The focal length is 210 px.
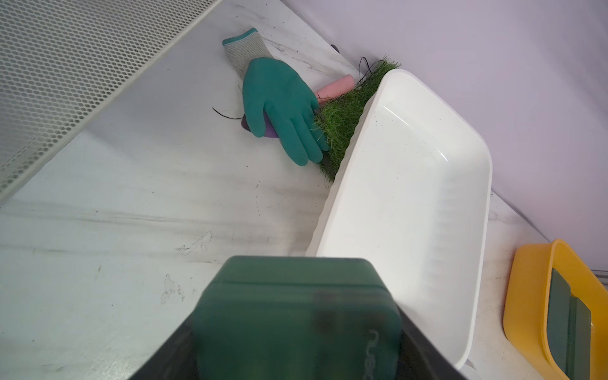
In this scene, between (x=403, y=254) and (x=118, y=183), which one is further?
(x=403, y=254)

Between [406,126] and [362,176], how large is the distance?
0.14 m

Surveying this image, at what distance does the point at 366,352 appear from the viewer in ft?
0.22

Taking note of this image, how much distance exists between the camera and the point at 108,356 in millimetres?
217

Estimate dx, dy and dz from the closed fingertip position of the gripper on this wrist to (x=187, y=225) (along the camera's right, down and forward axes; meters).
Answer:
(-0.140, -0.005, 0.172)

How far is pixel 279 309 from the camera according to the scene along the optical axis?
65mm

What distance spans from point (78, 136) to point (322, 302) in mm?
332

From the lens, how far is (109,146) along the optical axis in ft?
0.84

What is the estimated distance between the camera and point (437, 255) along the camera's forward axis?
36.2cm

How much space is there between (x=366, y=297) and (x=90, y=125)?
34.2cm

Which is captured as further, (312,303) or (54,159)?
(54,159)

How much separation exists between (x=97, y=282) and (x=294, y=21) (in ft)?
1.55

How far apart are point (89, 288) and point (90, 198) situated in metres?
0.09

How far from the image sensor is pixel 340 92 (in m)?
0.37

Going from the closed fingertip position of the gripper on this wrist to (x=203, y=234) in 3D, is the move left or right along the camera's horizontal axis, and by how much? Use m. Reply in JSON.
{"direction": "left", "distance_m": 0.122}

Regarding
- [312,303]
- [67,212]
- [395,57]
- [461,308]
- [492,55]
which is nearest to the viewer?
[312,303]

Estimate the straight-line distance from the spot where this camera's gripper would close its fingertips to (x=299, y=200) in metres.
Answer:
0.24

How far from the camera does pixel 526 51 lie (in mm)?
325

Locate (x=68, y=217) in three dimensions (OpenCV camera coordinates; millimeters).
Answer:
(-248, 31, 228)

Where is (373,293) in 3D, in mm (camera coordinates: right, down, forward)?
(24, 32, 69)

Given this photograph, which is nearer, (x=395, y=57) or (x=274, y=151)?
(x=274, y=151)

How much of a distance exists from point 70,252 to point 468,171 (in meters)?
0.58

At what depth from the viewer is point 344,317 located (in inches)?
2.56

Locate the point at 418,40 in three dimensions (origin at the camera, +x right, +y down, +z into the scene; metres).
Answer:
(0.212, -0.244, 0.378)

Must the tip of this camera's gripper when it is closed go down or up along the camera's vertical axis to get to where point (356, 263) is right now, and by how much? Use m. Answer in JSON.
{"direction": "up", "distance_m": 0.021}

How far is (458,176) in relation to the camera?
0.40m

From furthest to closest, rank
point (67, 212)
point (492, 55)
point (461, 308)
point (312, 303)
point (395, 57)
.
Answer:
point (395, 57)
point (492, 55)
point (461, 308)
point (67, 212)
point (312, 303)
